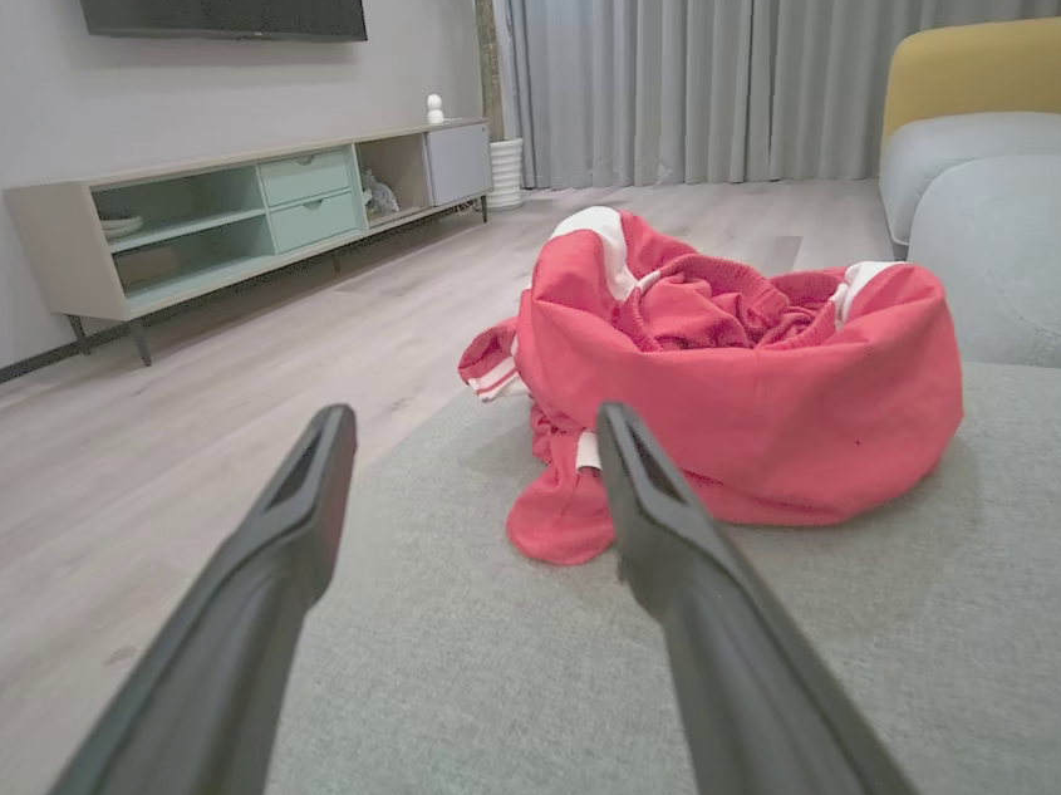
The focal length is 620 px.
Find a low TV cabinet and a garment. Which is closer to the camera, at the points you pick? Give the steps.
Low TV cabinet: pixel (260, 209), depth: about 195.2 cm
Garment: pixel (748, 397), depth: about 23.3 cm
Compare the depths: 23.3 < 195.2
Closer to the camera: garment
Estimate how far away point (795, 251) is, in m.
2.045
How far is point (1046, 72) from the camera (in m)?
2.054
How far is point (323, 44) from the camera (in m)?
2.504
